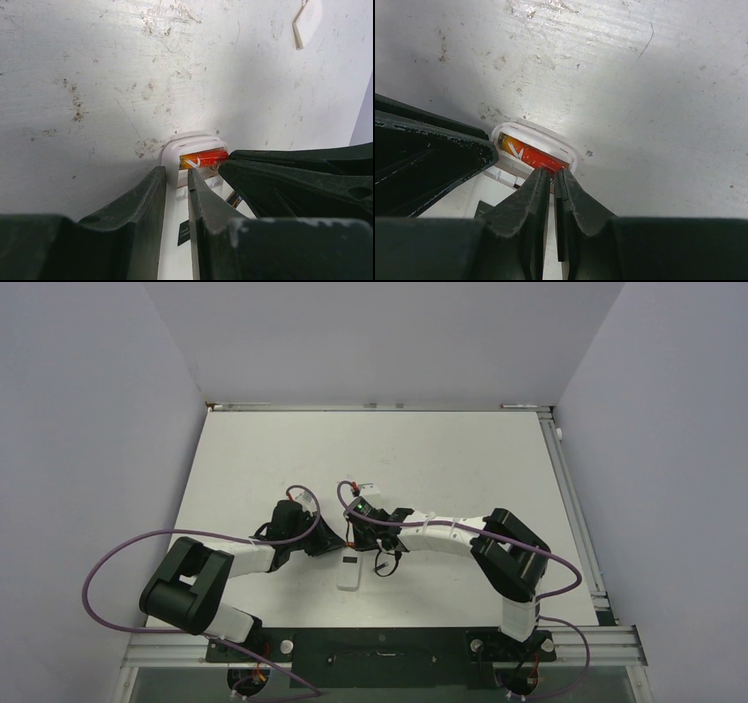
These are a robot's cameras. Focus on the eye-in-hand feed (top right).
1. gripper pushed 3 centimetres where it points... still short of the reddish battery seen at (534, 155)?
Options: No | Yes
No
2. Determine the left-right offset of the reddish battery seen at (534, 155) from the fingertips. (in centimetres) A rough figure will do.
1 centimetre to the left.
